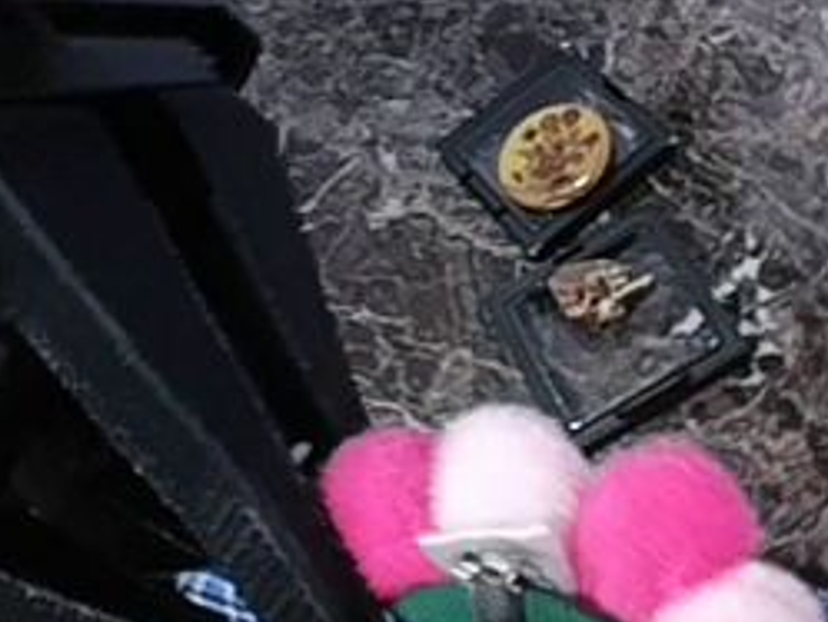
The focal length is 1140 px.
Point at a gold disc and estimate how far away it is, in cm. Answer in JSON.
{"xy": [560, 154], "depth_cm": 42.2}
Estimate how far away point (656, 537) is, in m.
0.10
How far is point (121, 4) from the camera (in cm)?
15.1
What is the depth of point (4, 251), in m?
0.11
